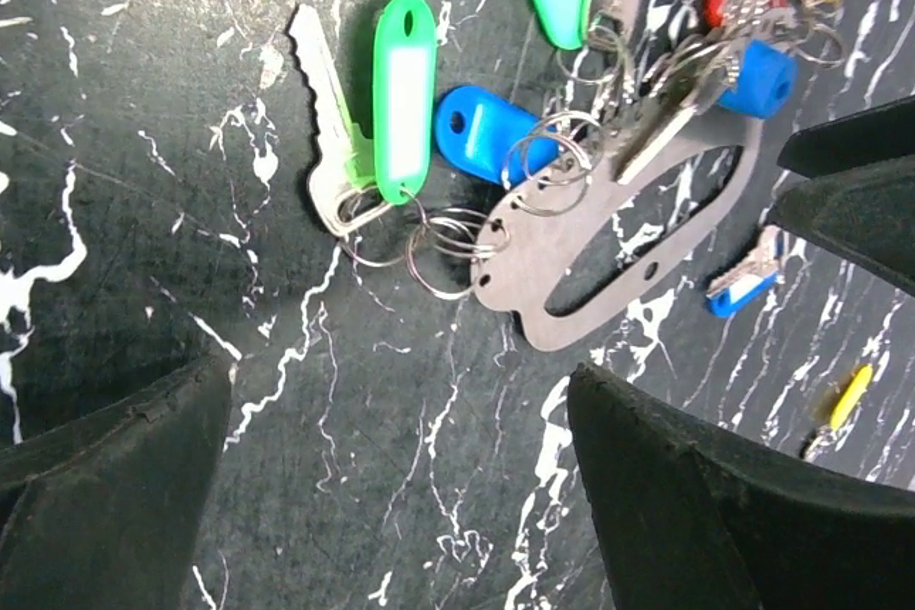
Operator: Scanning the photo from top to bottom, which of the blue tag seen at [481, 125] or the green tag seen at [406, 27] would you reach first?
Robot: the green tag
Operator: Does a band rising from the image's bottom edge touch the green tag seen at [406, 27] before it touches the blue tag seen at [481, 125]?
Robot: no
